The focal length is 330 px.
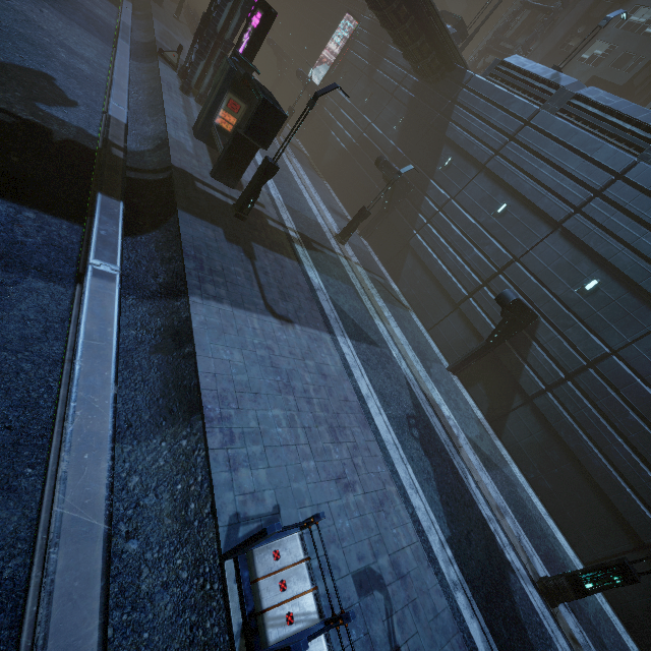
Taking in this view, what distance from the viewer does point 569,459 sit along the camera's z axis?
13.7m

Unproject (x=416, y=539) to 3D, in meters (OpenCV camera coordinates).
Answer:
(2.16, 5.08, 7.72)

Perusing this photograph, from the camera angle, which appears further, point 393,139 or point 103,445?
point 393,139

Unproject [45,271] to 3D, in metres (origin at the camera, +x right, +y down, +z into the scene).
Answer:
(-6.19, -1.20, 7.19)

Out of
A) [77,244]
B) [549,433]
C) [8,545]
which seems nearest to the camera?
[8,545]

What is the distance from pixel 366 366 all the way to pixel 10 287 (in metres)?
9.60

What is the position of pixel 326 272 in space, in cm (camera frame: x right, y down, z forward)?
(2, -248, 1509)

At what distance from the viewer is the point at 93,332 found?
6203 millimetres

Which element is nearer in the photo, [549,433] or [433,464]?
[433,464]

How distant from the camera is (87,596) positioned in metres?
3.97

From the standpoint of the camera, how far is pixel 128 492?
5434 mm

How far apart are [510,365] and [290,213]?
13.5m

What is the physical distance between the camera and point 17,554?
4.31 meters

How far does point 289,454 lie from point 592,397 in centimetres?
1351

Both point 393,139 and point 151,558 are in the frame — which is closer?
point 151,558

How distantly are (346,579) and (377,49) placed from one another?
3690cm

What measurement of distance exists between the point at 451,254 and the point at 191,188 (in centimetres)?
1446

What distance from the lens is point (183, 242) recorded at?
9.33m

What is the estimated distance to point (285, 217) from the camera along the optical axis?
16.3 metres

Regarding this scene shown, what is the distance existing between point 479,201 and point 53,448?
21271mm

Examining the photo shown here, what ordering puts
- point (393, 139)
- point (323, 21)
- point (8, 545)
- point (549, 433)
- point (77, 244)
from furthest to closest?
point (323, 21)
point (393, 139)
point (549, 433)
point (77, 244)
point (8, 545)

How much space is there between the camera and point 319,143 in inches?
1264

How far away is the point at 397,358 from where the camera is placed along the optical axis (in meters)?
14.0
